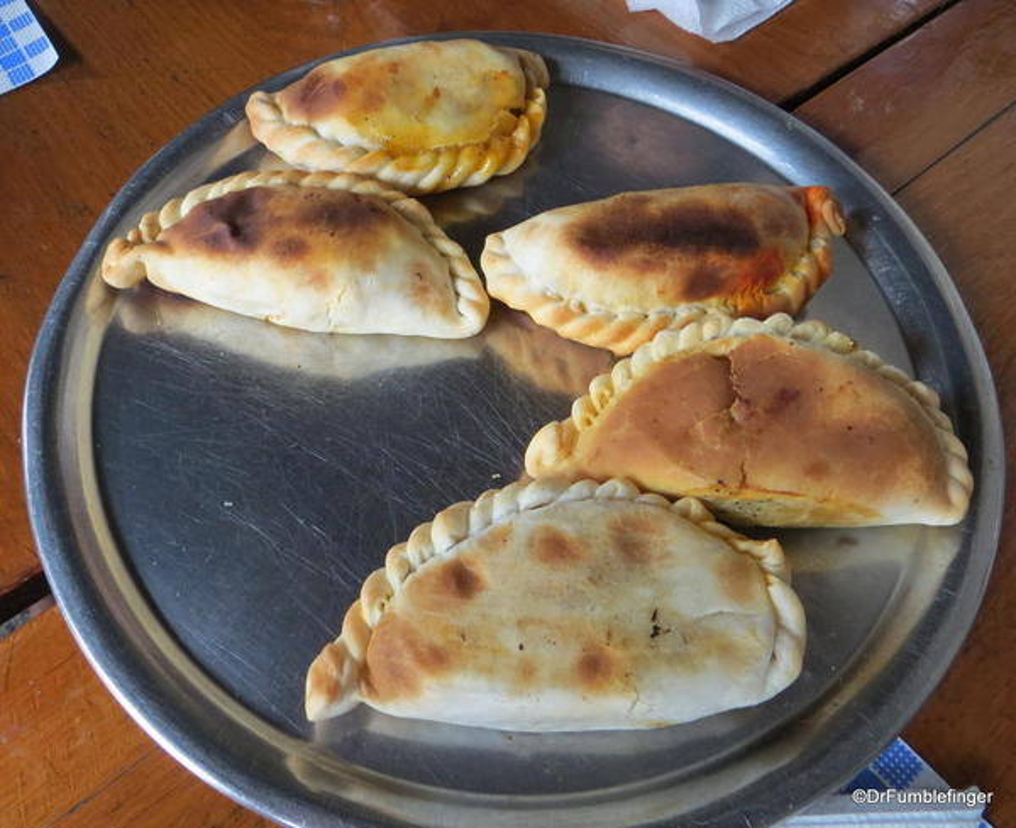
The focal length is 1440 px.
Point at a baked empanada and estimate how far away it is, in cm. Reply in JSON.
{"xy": [568, 617], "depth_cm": 42.1}
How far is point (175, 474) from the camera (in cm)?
48.4
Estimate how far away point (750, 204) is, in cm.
50.5
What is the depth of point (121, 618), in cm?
45.2
